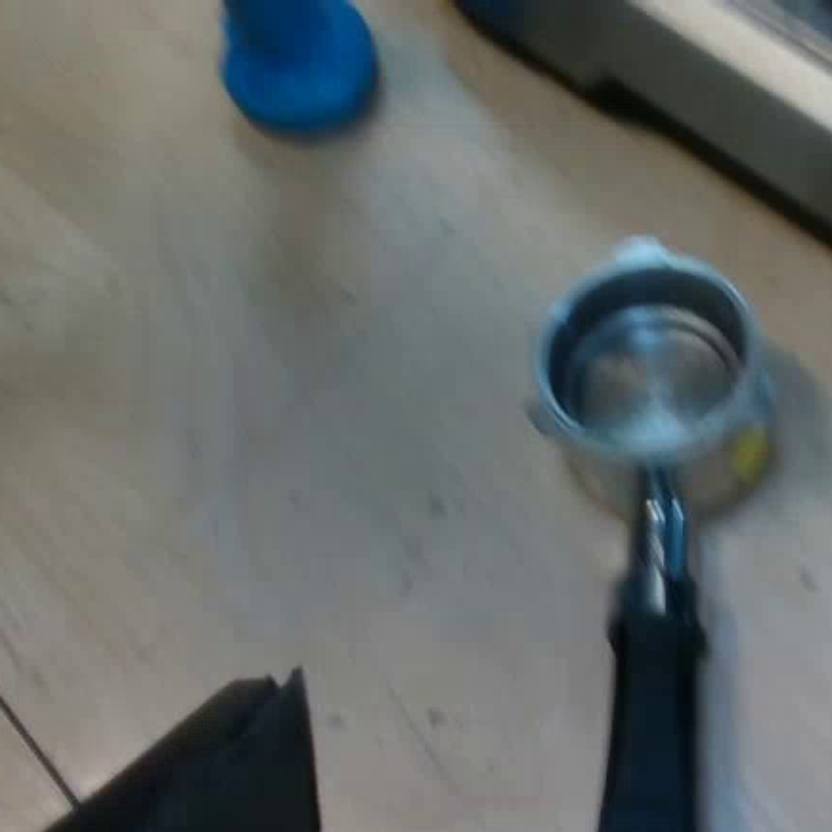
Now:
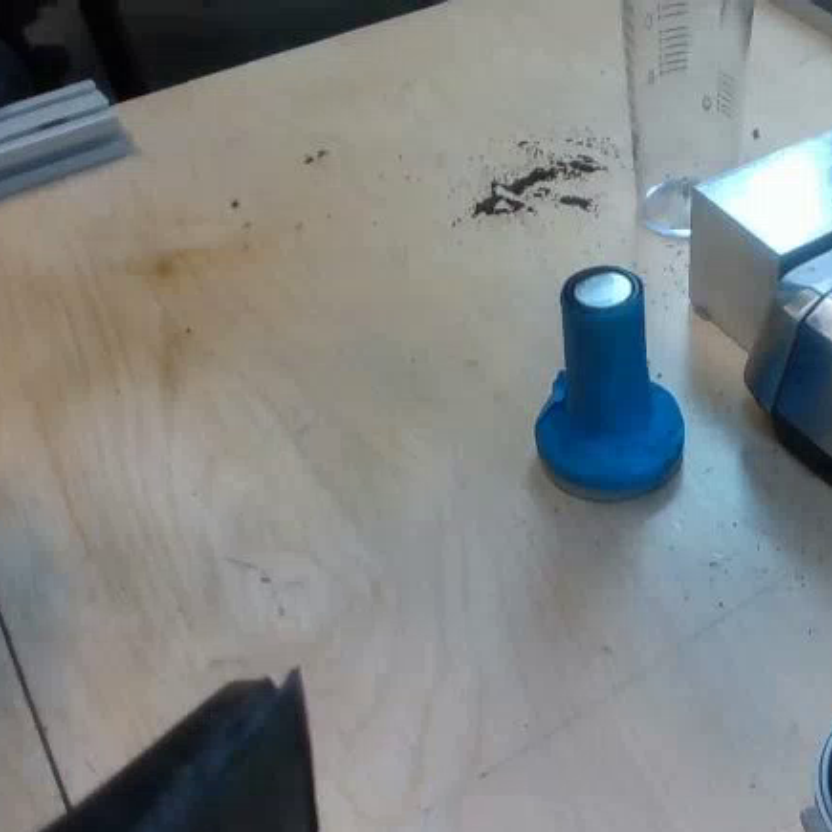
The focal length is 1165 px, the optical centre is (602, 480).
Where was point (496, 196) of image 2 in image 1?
out of view
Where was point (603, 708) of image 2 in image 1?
[352, 350]
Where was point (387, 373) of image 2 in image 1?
[63, 50]
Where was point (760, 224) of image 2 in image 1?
out of view
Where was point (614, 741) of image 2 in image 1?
[368, 377]
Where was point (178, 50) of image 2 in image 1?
out of view
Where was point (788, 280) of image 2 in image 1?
out of view
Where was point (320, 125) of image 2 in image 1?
out of view
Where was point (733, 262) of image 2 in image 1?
out of view
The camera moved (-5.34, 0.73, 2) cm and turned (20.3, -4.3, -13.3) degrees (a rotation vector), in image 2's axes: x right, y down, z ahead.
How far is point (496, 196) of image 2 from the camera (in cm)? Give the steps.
Match in image 1: out of view, so can't triangulate
Depth by eye ≈ 51.2 cm
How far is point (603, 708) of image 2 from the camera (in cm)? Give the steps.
Match in image 1: (352, 350)
Lens distortion: small
Without the rotation = (352, 350) rotated by (-20.3, 4.3, 13.3) degrees = (427, 719)
Parallax in x = 427 − 603 = -176 px
Pixels from centre = 427 − 602 = -175 px
Depth = (focal length × move right − pixels from centre × move ahead) ÷ parallax = (1165 × (-5.34) − (-175) × 2) ÷ (-176) = (-6221.1 − (-350)) ÷ (-176) = -5871.1 ÷ (-176) = 33.4 cm
